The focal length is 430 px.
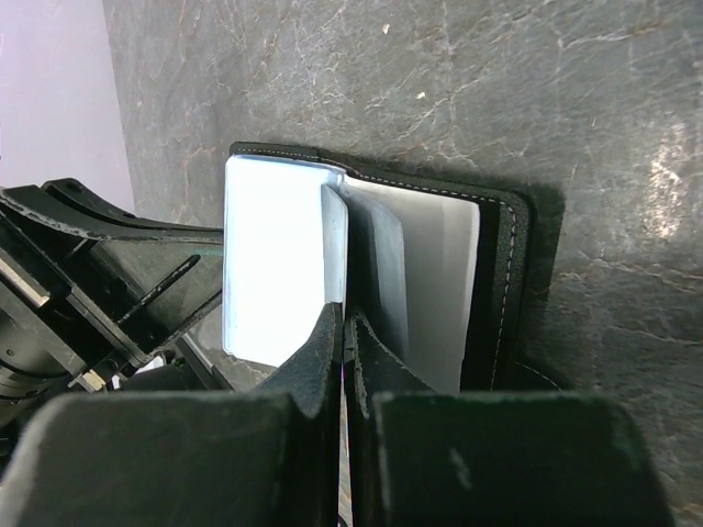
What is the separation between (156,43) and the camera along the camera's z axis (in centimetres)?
34.5

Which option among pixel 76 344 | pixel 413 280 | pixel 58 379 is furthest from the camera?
pixel 58 379

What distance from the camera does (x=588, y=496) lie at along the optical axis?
0.097 ft

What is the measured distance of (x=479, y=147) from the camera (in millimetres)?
112

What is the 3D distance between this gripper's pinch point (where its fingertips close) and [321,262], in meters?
0.035

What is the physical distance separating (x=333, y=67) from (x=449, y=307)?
3.81 inches

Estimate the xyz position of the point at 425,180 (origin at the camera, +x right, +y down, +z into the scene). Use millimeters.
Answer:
(23, -25, 128)

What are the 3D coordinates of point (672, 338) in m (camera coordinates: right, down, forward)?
(0.063, 0.014, 0.083)

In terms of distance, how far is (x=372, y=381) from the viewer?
8.4cm

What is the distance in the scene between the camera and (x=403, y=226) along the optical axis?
13.8cm

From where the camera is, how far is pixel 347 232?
158 mm

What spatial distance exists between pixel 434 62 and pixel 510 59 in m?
0.025

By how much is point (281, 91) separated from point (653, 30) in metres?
0.146

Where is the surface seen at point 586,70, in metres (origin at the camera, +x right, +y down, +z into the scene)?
(0.048, -0.040, 0.087)

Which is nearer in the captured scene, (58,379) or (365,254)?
(365,254)

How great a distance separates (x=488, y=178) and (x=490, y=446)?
0.091 metres

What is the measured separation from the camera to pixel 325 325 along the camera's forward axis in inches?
4.85

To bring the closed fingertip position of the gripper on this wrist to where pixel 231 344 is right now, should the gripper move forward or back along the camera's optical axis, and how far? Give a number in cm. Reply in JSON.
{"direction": "forward", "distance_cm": 5.8}

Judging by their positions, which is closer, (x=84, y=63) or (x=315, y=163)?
(x=315, y=163)

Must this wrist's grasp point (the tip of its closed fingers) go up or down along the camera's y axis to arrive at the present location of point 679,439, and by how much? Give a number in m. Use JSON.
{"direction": "down", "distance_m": 0.017}

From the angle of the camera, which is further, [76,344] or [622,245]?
[76,344]

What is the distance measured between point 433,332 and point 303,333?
71mm

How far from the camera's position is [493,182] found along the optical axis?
0.110m

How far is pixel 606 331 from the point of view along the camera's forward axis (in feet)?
0.306

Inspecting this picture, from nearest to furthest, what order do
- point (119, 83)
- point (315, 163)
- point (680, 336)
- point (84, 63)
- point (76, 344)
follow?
1. point (680, 336)
2. point (315, 163)
3. point (76, 344)
4. point (119, 83)
5. point (84, 63)

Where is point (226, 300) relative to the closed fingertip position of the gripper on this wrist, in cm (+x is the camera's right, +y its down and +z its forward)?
(-5.6, -0.1, 5.5)

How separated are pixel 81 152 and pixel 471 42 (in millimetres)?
612
